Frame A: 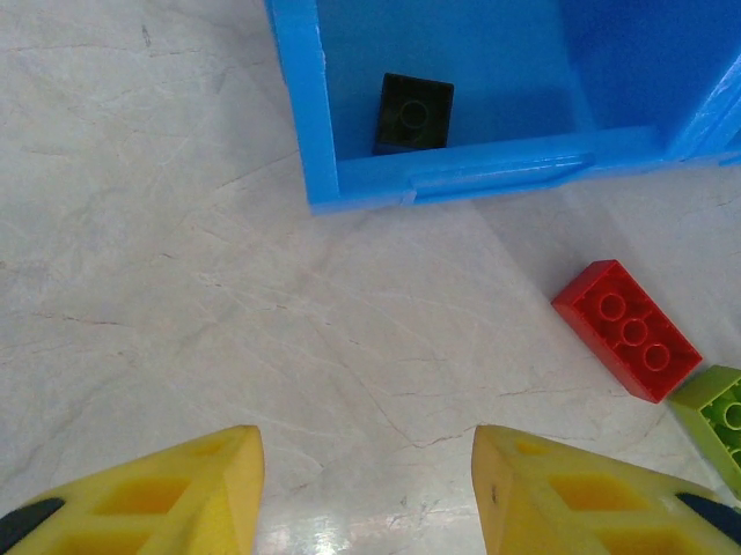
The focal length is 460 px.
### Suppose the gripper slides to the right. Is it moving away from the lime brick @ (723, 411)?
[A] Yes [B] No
B

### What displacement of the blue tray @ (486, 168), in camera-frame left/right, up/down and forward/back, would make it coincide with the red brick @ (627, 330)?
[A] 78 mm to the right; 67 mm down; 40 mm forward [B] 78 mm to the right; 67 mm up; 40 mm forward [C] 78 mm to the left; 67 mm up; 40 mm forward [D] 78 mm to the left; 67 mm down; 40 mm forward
A

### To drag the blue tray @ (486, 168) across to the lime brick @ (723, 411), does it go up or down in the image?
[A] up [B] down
B

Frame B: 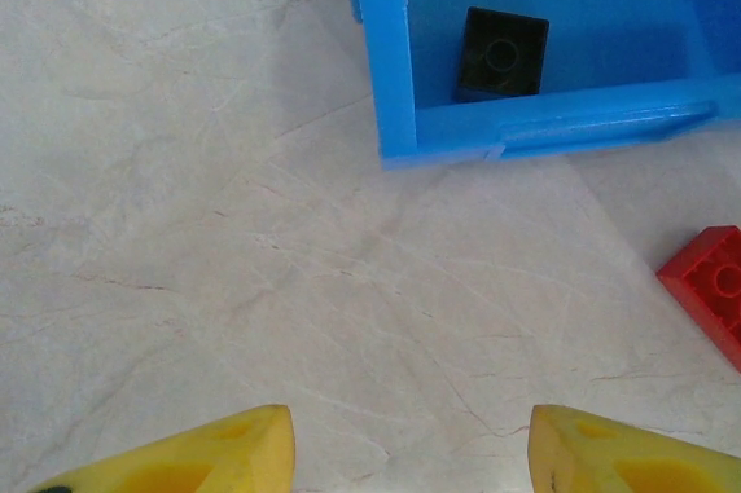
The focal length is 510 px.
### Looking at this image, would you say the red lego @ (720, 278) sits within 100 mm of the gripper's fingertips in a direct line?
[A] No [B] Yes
A

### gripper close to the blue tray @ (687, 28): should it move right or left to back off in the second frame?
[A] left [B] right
A

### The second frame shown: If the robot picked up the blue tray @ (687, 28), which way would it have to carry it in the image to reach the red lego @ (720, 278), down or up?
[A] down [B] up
A

